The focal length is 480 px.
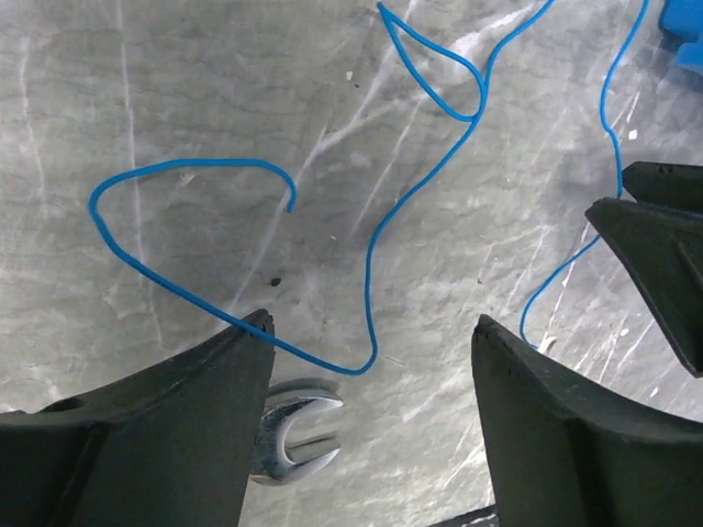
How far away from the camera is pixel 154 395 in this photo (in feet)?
0.27

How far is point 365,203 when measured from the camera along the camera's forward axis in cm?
18.1

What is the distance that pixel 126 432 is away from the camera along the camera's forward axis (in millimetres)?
69

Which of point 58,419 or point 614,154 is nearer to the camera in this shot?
point 58,419

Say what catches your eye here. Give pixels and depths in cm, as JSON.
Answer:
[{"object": "steel wrench", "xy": [271, 441], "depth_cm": 19.7}]

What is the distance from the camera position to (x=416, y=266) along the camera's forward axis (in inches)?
8.05

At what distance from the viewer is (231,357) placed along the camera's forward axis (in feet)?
0.36

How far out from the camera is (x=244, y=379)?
0.12 m

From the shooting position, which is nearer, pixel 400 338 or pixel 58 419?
pixel 58 419

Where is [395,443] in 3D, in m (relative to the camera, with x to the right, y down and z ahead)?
(0.024, 0.094, 0.246)

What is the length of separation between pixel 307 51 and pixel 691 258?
6.25 inches

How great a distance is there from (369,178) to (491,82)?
0.208 feet

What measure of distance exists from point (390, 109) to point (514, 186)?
7.6 centimetres

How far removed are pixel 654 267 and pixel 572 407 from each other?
0.14m

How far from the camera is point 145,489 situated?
0.244 ft

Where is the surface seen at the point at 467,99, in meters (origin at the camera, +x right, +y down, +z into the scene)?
(0.046, -0.064, 0.182)

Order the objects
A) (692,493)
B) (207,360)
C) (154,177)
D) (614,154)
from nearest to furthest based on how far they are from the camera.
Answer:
(692,493) → (207,360) → (154,177) → (614,154)

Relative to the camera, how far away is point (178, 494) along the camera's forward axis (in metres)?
0.09
